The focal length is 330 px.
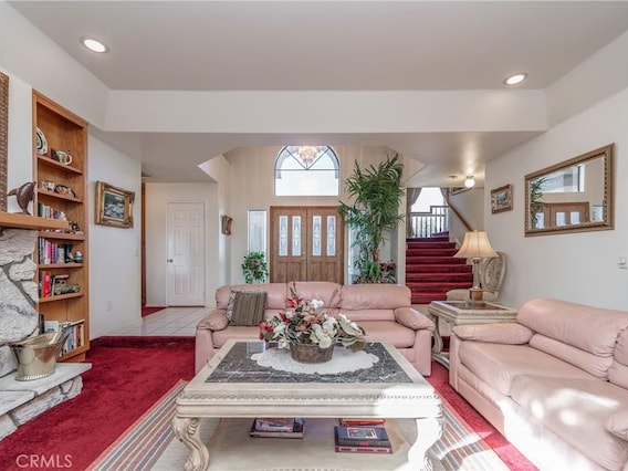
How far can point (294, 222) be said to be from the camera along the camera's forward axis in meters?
7.44

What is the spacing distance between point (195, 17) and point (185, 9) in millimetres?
89

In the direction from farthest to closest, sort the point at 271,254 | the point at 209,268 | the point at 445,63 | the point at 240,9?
the point at 271,254 → the point at 209,268 → the point at 445,63 → the point at 240,9

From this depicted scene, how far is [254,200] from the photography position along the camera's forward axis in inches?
292

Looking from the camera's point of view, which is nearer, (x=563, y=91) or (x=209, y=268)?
(x=563, y=91)

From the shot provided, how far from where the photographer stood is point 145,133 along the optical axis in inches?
136

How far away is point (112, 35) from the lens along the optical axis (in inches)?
97.7

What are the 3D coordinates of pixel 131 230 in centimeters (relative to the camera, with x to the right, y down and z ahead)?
(-248, -7, 441)

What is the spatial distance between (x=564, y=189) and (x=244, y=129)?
3218 millimetres

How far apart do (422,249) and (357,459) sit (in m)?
6.45

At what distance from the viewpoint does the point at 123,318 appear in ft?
13.7

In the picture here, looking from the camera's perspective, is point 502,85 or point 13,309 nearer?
point 13,309

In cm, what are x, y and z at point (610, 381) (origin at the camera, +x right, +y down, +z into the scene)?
(164, 81, 193)

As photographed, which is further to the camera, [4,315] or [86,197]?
[86,197]

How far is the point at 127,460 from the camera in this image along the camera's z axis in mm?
1747

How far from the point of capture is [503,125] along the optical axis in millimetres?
3557

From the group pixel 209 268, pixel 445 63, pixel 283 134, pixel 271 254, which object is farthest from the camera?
pixel 271 254

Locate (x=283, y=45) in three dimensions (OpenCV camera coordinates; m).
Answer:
(-0.25, -1.51, 2.66)

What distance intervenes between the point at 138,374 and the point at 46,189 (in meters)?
1.84

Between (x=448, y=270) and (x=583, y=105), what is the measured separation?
424 cm

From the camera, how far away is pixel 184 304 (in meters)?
6.27

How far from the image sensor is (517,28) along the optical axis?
2.49 metres

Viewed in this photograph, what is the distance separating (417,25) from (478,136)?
5.66ft
